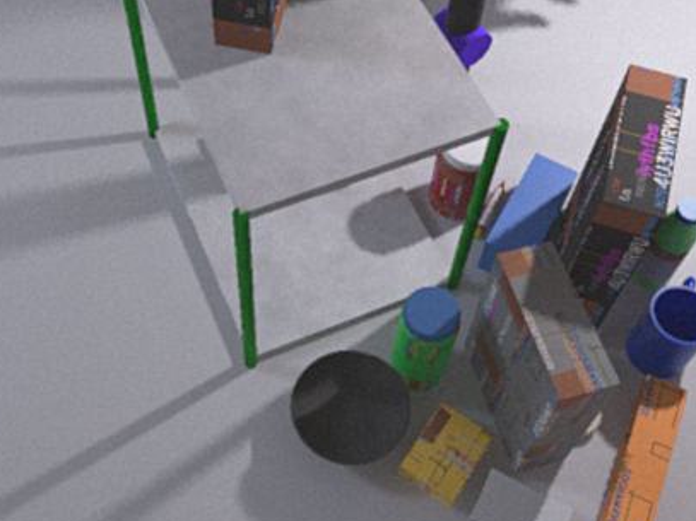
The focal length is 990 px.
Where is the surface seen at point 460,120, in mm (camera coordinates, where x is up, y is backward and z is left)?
(132, -926, -106)

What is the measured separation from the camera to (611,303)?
3.567 ft

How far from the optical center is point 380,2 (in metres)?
0.994

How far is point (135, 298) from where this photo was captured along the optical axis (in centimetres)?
117.8

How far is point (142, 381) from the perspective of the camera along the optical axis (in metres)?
1.128

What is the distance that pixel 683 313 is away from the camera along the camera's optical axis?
1.154m

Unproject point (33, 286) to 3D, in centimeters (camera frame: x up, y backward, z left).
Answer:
(-3.0, -117.8, 37.5)

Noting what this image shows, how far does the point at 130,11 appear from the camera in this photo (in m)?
1.079

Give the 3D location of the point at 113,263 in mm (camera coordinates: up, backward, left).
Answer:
(-4, -1198, 284)

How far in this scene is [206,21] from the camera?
0.969 metres

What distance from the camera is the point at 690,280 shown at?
1.134 meters

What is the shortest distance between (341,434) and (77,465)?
0.937ft

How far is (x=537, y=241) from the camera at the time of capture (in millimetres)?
1170

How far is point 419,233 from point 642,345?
29.1 centimetres
